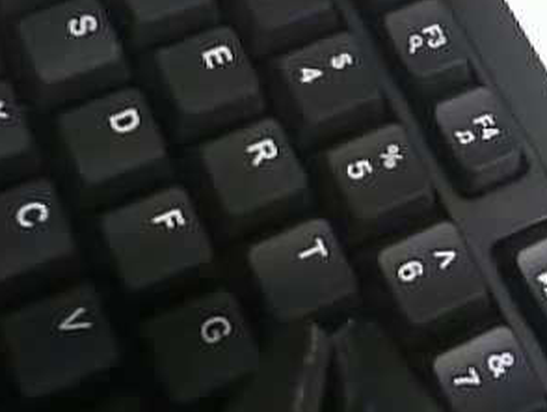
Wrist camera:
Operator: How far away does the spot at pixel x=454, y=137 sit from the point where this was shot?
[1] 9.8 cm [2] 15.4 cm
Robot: 2
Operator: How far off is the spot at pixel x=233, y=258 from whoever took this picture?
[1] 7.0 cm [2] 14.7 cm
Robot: 2
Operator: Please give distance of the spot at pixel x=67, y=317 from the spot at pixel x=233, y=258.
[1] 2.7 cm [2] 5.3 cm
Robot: 1
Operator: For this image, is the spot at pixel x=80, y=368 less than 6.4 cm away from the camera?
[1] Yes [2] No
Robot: 2
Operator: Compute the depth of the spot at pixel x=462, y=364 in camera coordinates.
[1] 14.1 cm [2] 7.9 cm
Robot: 1
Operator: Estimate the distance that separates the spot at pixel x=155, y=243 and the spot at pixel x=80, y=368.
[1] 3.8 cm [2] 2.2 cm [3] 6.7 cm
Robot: 2
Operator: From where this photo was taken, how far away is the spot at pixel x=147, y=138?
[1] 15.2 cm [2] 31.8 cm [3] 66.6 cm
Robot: 1
